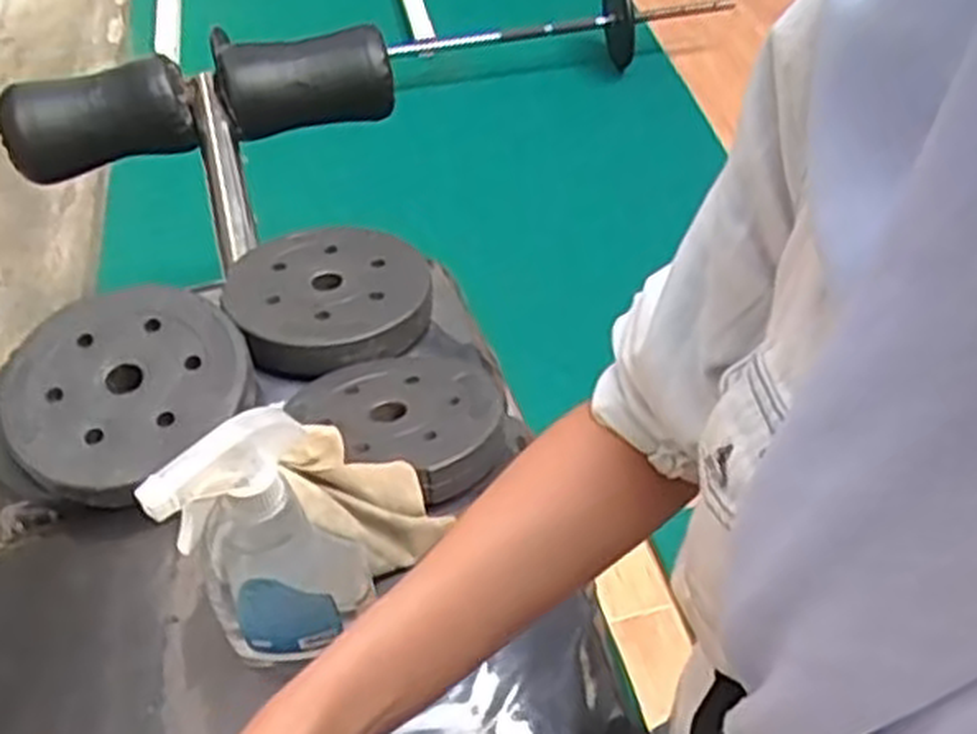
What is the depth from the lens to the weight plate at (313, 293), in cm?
87.1
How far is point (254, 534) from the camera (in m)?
0.52
